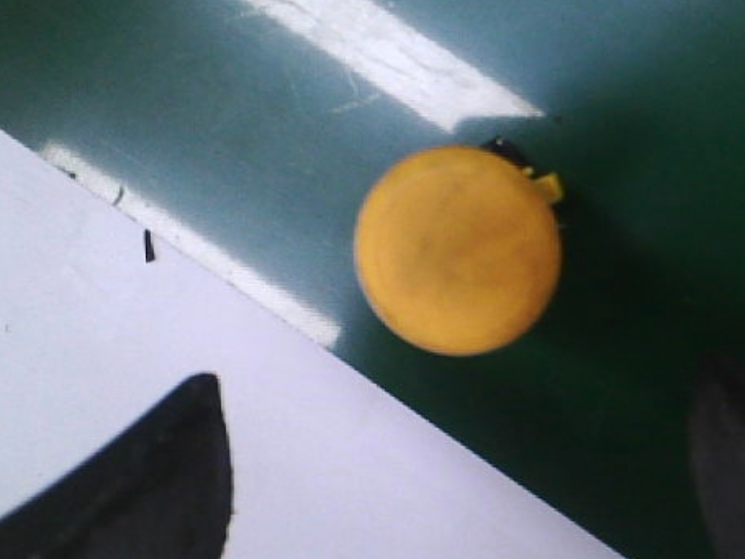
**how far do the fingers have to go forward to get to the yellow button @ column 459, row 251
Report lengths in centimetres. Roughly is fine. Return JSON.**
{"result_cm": 4}

